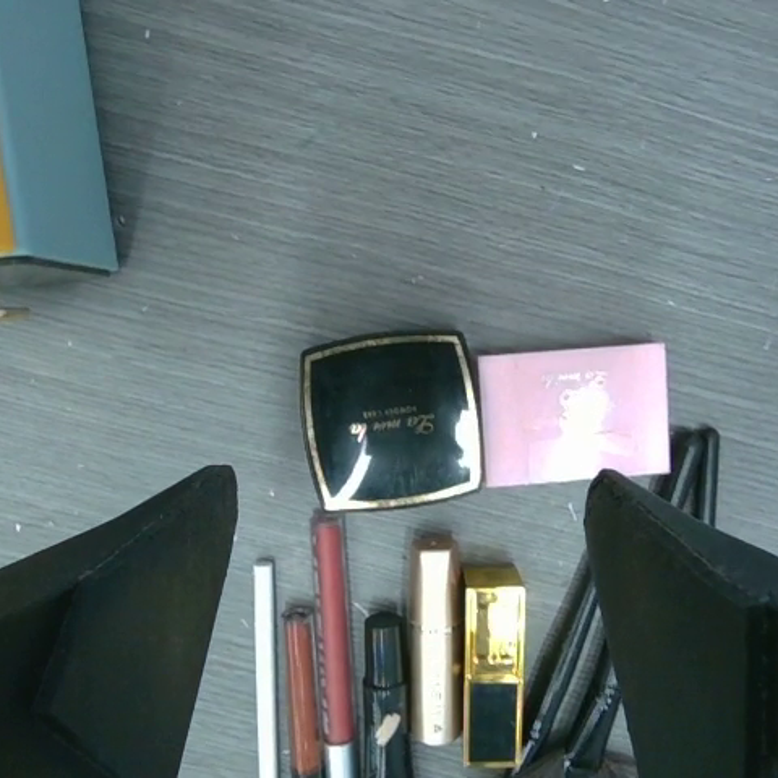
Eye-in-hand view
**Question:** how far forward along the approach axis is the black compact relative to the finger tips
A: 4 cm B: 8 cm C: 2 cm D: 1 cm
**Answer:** B

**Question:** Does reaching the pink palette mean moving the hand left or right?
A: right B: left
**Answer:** A

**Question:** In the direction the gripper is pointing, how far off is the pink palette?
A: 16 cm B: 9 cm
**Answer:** B

